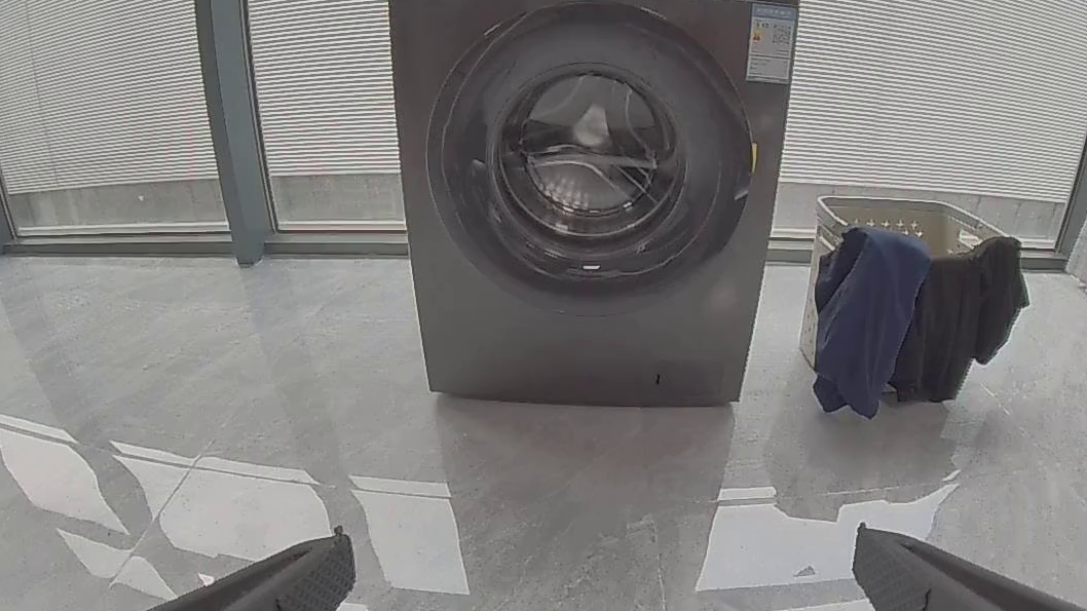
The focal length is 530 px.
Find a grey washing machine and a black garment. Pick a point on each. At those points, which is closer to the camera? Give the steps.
Grey washing machine: at (589, 63), depth ≈ 72.4 cm
Black garment: at (973, 299), depth ≈ 88.6 cm
Depths: 72.4 < 88.6
Closer to the camera: grey washing machine
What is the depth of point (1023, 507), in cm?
71.6
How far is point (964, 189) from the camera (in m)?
1.618
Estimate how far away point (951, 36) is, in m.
1.397
